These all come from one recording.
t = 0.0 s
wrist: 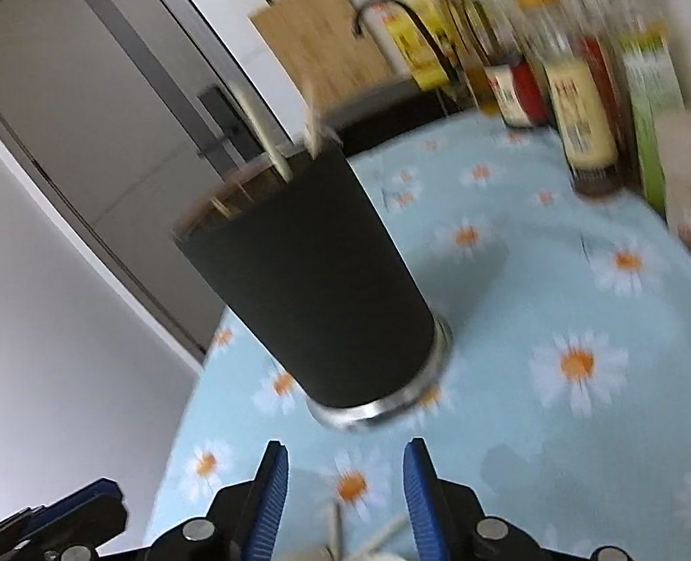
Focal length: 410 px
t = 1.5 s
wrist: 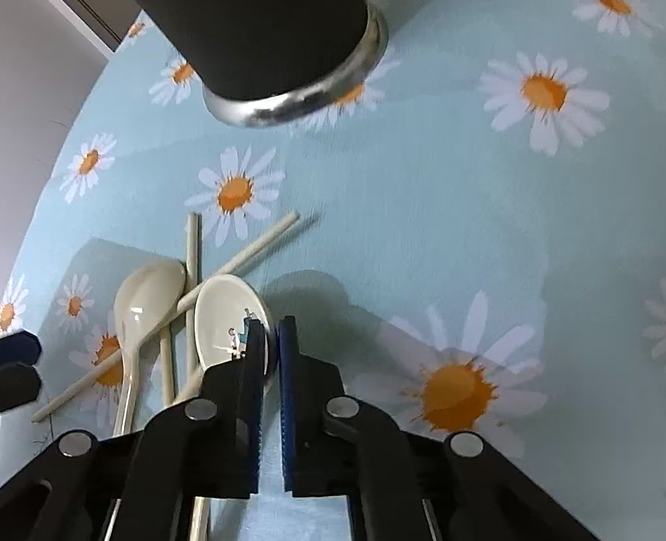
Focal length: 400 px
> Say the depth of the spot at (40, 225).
24.1cm
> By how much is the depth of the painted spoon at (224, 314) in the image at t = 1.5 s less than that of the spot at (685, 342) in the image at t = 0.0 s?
4.0cm
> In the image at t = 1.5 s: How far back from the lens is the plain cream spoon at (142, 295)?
15.8cm
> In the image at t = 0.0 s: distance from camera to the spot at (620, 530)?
12.8cm
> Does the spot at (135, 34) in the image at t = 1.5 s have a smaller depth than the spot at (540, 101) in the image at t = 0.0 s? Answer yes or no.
Yes
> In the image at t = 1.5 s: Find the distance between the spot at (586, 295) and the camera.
11.9cm
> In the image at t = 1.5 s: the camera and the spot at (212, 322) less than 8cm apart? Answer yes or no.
No
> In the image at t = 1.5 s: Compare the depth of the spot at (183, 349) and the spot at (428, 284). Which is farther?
The spot at (183, 349)
